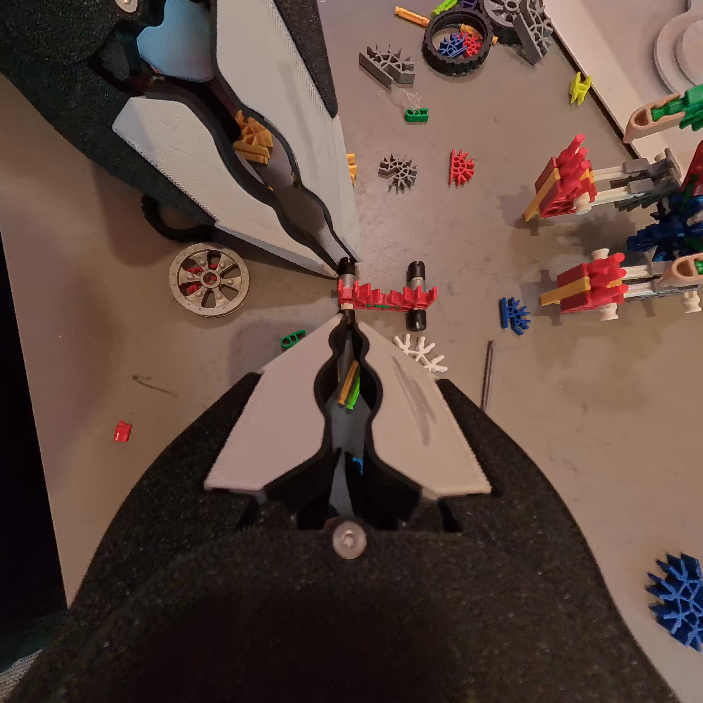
Which one is farther, camera-wise: pixel (545, 242) or pixel (353, 462)?
[A] pixel (353, 462)
[B] pixel (545, 242)
Answer: [B] pixel (545, 242)
How far into the scene is pixel (360, 155), counting from the camera?
[A] 180 mm
[B] 257 mm
Answer: [A] 180 mm
pixel (344, 452) vs pixel (293, 644), which is further away
[A] pixel (293, 644)
[B] pixel (344, 452)
Answer: [B] pixel (344, 452)
Please tell me the depth of pixel (346, 612) as seen from the camera.
[A] 43 mm
[B] 27 mm
Answer: [A] 43 mm
What's the distance from my viewpoint to pixel (378, 292)?
[A] 95 mm
[B] 60 mm
[C] 150 mm
Answer: [C] 150 mm
Judging from the image, how far is pixel (344, 452) from pixel (353, 462)?
Answer: 7 mm
Please give distance of pixel (360, 155) from pixel (293, 644).
[A] 213 mm
[B] 353 mm
Answer: [A] 213 mm
